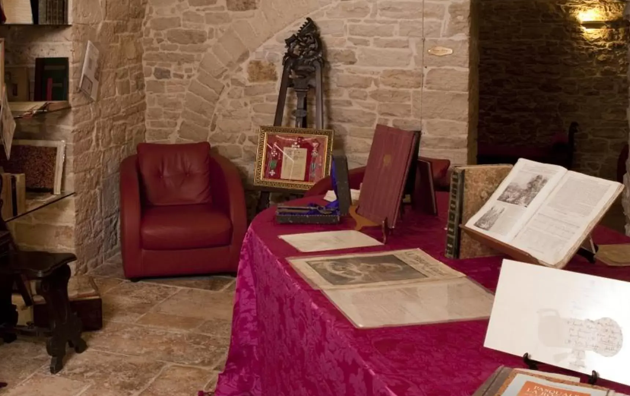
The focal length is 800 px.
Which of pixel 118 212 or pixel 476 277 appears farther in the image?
pixel 118 212

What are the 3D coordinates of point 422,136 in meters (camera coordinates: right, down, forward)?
(0.77, -0.45, 5.92)

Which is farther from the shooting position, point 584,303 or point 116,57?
point 116,57

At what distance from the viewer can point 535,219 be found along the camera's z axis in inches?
101

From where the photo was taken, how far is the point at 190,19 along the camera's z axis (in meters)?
6.22

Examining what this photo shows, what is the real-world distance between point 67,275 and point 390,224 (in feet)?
6.19

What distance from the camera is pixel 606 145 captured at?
9056 mm

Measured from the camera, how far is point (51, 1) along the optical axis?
4.80 m

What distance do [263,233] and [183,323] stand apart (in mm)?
1670

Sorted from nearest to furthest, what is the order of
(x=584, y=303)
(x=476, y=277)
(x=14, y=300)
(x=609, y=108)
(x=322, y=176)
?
(x=584, y=303) < (x=476, y=277) < (x=14, y=300) < (x=322, y=176) < (x=609, y=108)

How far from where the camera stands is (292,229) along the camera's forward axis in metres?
3.27

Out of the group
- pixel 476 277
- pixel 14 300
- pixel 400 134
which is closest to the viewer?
pixel 476 277

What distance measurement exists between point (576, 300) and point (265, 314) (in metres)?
1.31

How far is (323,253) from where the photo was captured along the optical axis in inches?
115

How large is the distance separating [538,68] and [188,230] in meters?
5.30

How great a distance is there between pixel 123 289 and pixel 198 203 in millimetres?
882

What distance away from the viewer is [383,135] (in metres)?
3.29

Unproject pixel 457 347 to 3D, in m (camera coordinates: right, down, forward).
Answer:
(0.35, 0.37, 2.10)

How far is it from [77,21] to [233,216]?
1.67 metres

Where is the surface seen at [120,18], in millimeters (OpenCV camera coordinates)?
(-1445, -1336, 5818)

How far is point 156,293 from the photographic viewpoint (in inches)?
204

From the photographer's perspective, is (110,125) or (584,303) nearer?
(584,303)

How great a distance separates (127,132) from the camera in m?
6.14
